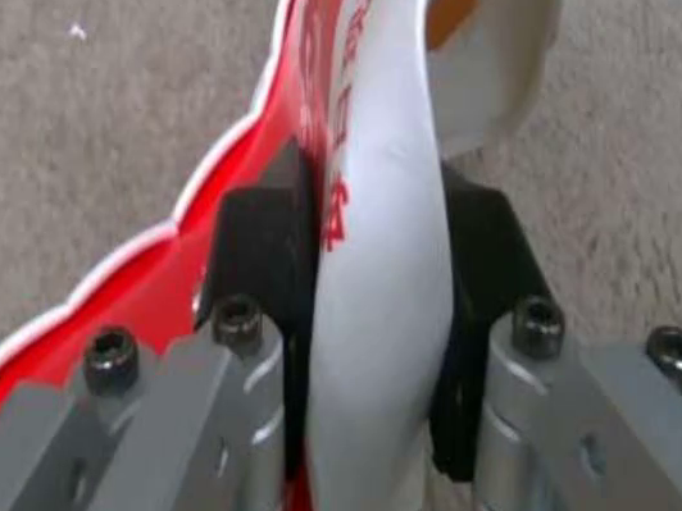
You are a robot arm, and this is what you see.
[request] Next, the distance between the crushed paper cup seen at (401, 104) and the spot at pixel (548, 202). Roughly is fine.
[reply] I get 12cm.
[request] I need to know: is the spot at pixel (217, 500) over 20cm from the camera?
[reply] no
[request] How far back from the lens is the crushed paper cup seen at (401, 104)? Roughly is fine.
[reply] Approximately 9cm.
